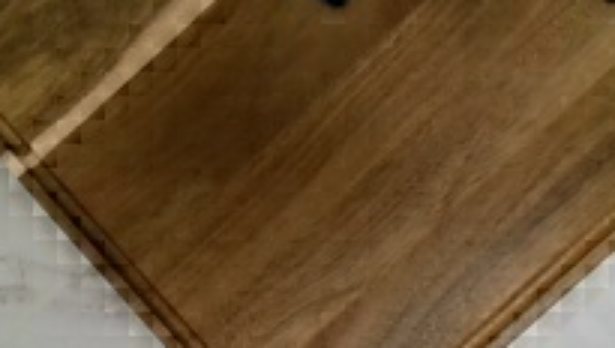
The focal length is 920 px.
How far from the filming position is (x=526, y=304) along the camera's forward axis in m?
0.442

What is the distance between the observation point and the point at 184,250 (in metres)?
0.457

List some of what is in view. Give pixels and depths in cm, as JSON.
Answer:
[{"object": "dark walnut tray", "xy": [400, 181], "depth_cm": 45.3}]

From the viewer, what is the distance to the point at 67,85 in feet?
1.553

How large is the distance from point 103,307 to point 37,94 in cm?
11.4

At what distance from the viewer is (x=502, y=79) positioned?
456 millimetres

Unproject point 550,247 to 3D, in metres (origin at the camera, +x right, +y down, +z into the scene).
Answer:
(0.116, 0.035, 0.443)

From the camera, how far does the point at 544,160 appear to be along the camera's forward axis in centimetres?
44.9

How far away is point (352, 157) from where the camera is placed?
456mm

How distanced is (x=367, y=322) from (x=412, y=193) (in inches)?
2.62

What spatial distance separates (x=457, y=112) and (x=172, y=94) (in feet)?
0.467

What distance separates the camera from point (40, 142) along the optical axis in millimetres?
470

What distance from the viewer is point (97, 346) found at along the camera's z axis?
1.533 ft

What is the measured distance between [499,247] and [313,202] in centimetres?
9.2

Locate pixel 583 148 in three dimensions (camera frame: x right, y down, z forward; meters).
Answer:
(0.133, -0.012, 0.449)
